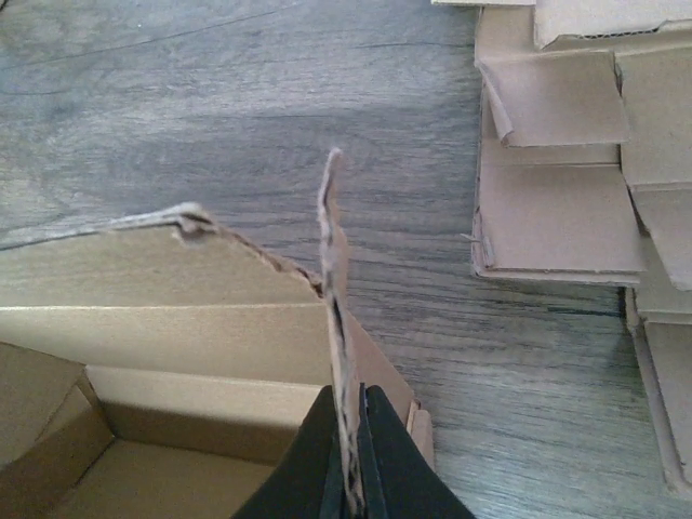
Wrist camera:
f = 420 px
> Point 435,458 — depth? A rough figure will do.
179 millimeters
> How far back from the lens is point 413,390? A rough figure will do.
188 millimeters
> depth of point 241,400
A rough figure will do.
179 millimeters
> I'd like to know the distance between point 533,321 and point 435,458. A rough figure will do.
72 millimeters
> Could you tell me how far apart point 241,400 and point 413,390 really are? A rough figure will do.
75 millimeters
